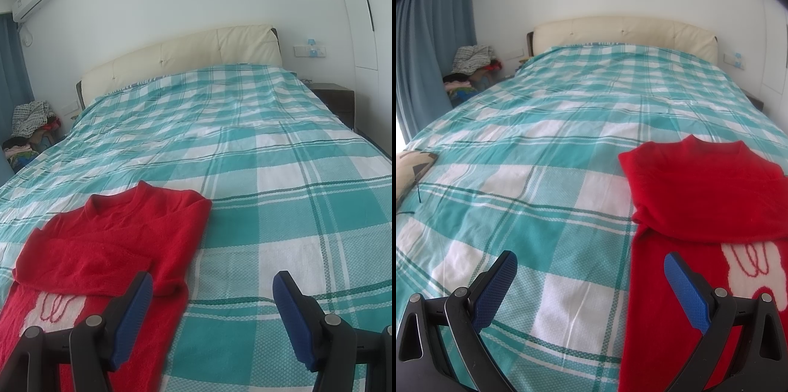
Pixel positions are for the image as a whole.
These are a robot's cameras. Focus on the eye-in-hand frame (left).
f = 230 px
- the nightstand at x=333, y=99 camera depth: 46.3 inches
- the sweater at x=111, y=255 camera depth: 11.6 inches
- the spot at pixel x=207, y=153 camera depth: 20.6 inches
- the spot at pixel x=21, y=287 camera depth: 11.5 inches
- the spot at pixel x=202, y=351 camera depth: 6.7 inches
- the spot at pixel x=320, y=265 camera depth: 8.2 inches
